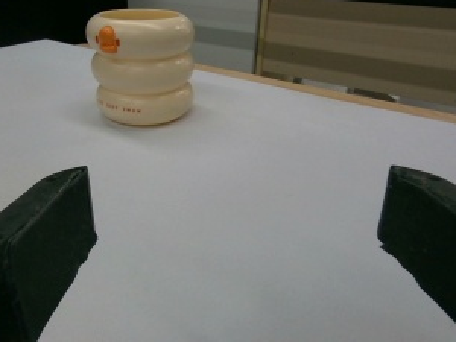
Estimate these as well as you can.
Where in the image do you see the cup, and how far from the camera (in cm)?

column 142, row 67, 29.6 centimeters

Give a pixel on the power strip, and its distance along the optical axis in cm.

There isn't a power strip in this view.

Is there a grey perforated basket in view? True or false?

False

